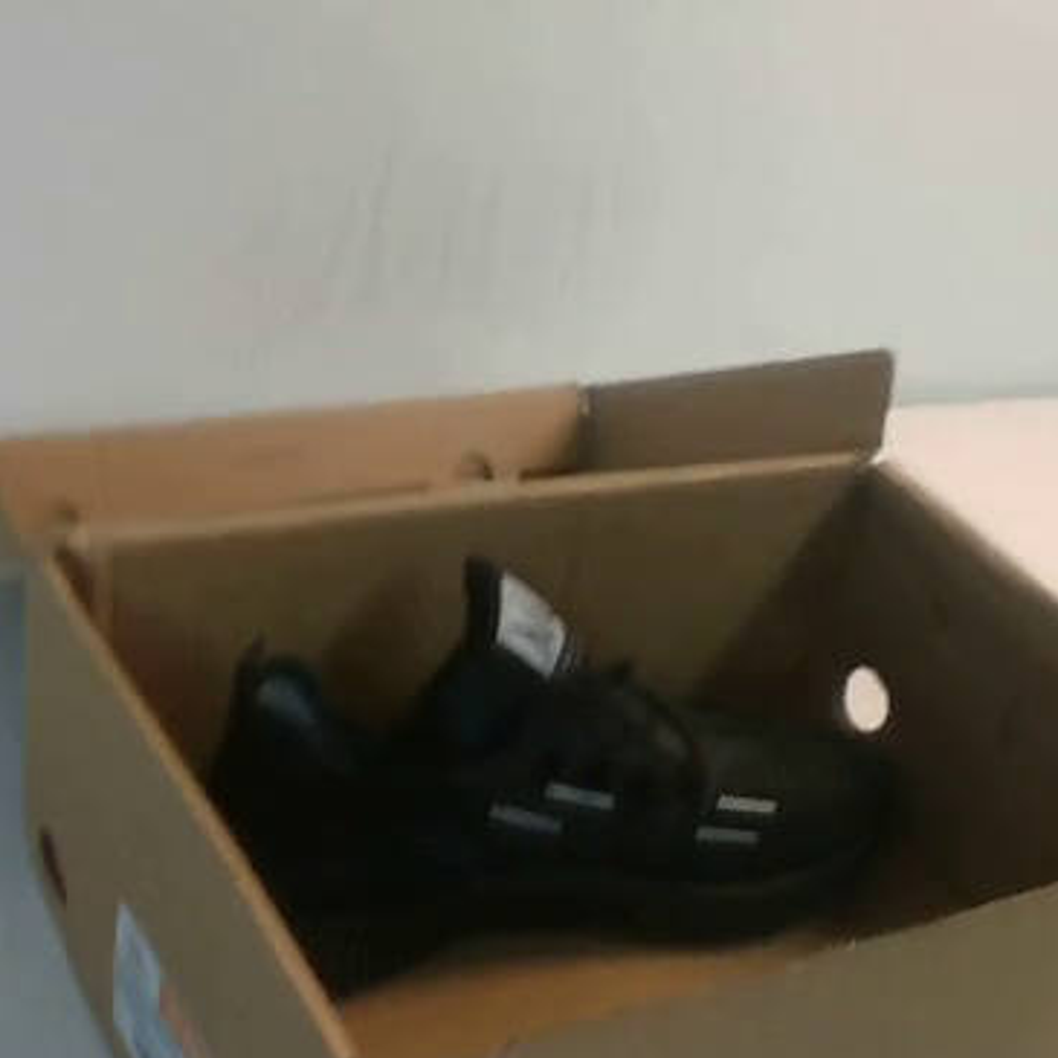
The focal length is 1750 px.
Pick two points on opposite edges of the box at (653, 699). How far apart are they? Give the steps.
Real size ≈ 33.8 cm
Opposite edges: (62, 930), (1012, 560)
Apparent size = sqrt((1012 - 62)^2 + (930 - 560)^2) = 1020 px
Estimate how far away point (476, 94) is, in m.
0.77
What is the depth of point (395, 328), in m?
0.83
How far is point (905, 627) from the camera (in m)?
0.66
